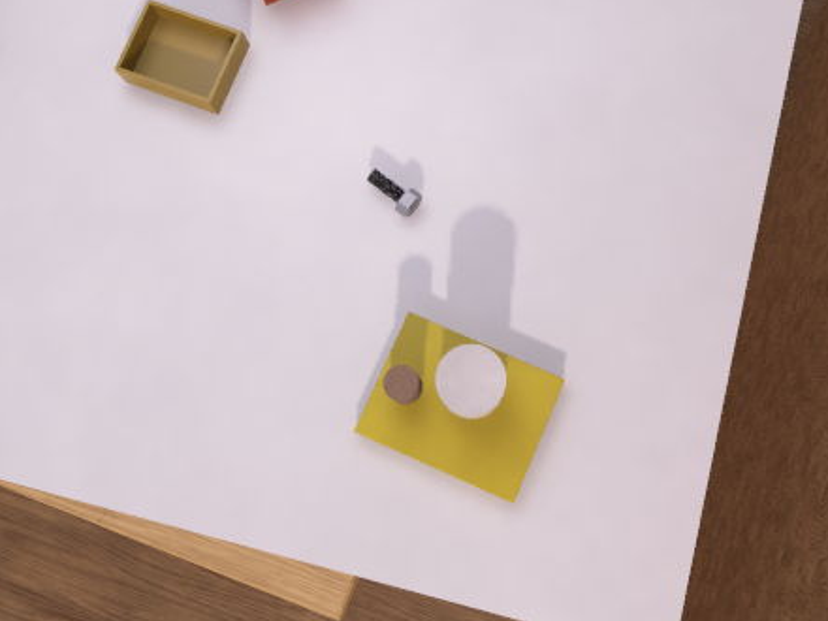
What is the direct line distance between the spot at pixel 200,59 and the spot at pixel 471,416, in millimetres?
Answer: Roughly 296 millimeters.
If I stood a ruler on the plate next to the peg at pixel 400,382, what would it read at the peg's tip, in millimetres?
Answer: Roughly 34 millimeters.
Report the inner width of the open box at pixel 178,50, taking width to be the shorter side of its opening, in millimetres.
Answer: Roughly 47 millimeters.
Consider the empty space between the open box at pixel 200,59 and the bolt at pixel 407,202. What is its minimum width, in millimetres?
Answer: Roughly 109 millimeters.
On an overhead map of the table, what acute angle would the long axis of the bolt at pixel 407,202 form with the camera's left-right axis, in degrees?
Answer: Roughly 38 deg.
